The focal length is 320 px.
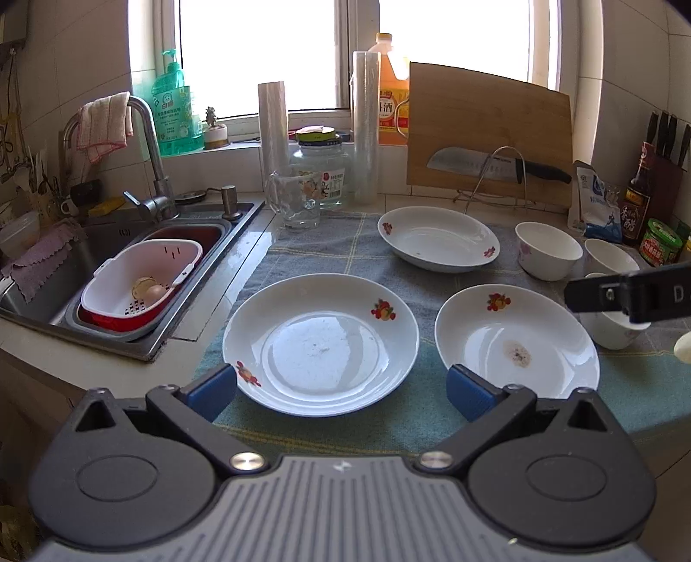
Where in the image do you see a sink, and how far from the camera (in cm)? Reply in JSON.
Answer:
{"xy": [108, 242], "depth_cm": 70.0}

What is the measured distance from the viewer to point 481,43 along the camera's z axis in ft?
1.83

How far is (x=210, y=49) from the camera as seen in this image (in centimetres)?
62.0

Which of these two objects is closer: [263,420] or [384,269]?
[263,420]

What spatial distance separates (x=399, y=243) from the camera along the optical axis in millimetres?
476

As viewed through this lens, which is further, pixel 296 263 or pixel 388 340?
pixel 296 263

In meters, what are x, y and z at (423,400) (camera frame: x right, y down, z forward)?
(0.071, 0.096, 0.261)

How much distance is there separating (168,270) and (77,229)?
462 millimetres

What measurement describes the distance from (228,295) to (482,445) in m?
0.38

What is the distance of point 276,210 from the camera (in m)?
0.55

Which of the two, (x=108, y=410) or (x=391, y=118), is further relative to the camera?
(x=391, y=118)

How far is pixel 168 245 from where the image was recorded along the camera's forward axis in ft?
1.73

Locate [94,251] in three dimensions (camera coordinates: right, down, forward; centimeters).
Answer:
(-70.2, -11.2, 71.2)

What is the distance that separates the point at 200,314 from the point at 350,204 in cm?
37.4

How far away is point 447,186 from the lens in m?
0.55

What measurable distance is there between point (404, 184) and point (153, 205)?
1.725 ft

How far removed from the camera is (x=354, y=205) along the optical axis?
2.015 feet

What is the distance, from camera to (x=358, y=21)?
52.4 centimetres
